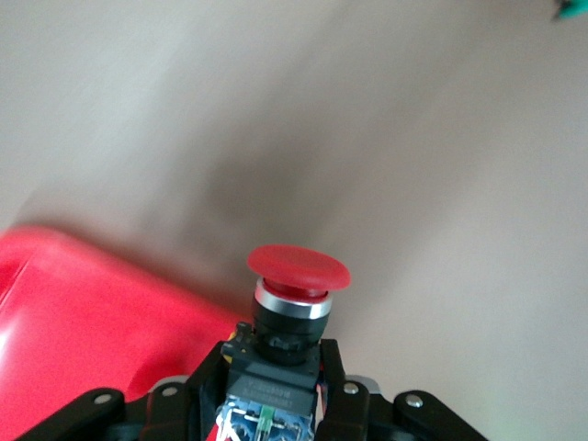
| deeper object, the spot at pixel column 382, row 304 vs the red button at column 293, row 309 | the spot at pixel column 382, row 304 |
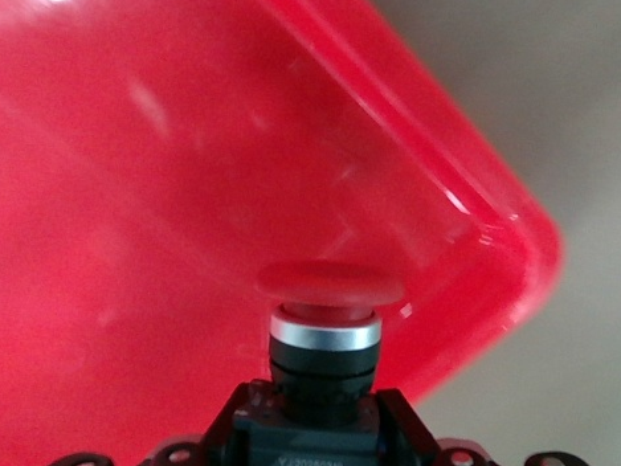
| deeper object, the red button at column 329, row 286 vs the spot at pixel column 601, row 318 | the spot at pixel column 601, row 318 |
